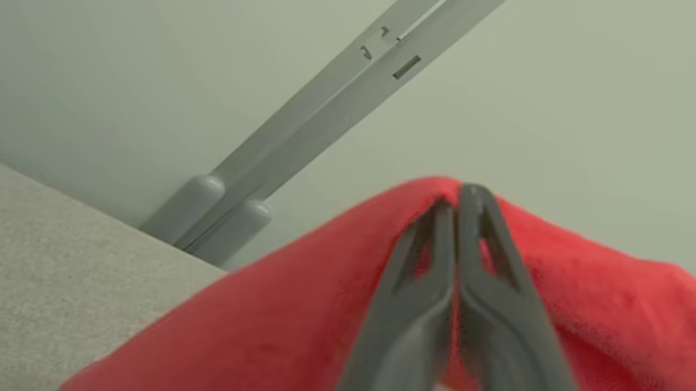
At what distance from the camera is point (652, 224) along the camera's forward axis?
769 mm

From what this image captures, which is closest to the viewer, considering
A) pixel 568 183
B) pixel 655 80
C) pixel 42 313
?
pixel 42 313

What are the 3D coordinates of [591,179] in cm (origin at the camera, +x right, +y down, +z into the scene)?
(30.8, -2.0, 71.0)

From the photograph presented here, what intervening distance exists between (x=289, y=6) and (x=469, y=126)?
0.24 meters

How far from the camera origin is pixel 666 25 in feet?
1.91

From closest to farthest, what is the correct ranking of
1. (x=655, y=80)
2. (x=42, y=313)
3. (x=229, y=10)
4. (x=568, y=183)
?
(x=42, y=313)
(x=229, y=10)
(x=655, y=80)
(x=568, y=183)

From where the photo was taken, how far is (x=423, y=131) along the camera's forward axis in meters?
0.65

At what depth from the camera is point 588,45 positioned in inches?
23.39

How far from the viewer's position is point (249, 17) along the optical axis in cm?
55.4

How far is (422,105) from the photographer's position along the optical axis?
0.63 m

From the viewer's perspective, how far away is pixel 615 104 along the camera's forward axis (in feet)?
2.11

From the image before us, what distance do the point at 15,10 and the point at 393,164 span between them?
15.27 inches

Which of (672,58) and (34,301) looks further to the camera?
(672,58)

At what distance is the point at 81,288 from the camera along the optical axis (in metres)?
0.36

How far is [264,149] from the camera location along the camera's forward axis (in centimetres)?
65.1

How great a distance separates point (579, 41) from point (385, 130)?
0.23 meters

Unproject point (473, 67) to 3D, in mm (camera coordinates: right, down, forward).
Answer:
(133, -135, 605)

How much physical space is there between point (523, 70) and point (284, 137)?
0.27 meters

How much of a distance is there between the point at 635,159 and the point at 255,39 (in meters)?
0.47

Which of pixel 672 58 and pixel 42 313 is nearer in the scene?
pixel 42 313

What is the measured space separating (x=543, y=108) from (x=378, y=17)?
21.9 centimetres

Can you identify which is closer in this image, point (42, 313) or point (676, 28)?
point (42, 313)

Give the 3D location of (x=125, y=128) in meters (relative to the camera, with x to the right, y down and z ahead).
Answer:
(-0.219, -0.068, 0.615)
